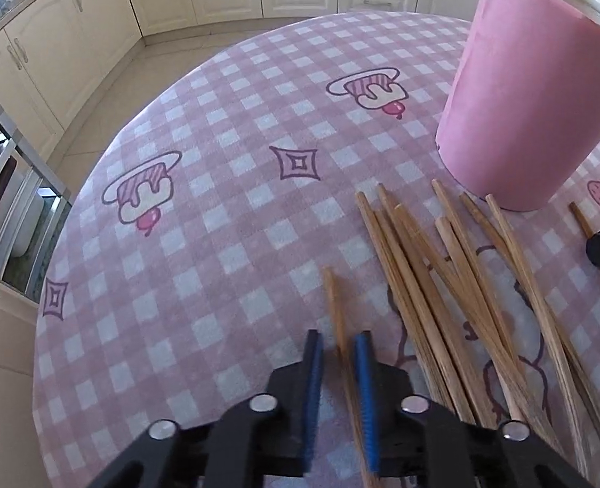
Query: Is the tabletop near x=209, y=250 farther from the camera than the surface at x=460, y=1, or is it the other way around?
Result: the surface at x=460, y=1
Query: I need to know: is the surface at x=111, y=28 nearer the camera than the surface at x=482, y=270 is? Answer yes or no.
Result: no
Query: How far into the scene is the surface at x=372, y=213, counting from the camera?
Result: roughly 143 millimetres
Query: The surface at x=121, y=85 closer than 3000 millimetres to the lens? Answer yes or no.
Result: yes
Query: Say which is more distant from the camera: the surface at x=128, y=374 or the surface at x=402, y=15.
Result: the surface at x=402, y=15
